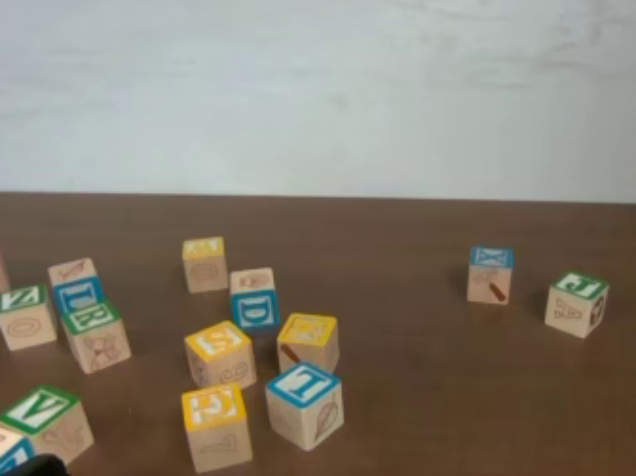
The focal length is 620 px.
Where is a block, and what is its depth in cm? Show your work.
Pixel: (304, 393)
Endpoints: (274, 429), (339, 377)
Apparent size = √((339 - 274)² + (429 - 377)²) = 83 px
True size ≈ 4.6 cm
Distance = focal length · true size / apparent size = 620 · 4.6 / 83 = 34.4 cm
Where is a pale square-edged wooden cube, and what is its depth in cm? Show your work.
Pixel: (215, 412)
Endpoints: (209, 387), (224, 467)
Apparent size = √((224 - 209)² + (467 - 387)²) = 81 px
True size ≈ 4.2 cm
Distance = focal length · true size / apparent size = 620 · 4.2 / 81 = 32.1 cm
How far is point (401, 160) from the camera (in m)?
0.611
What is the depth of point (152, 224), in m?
0.587
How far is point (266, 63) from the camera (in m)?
0.573
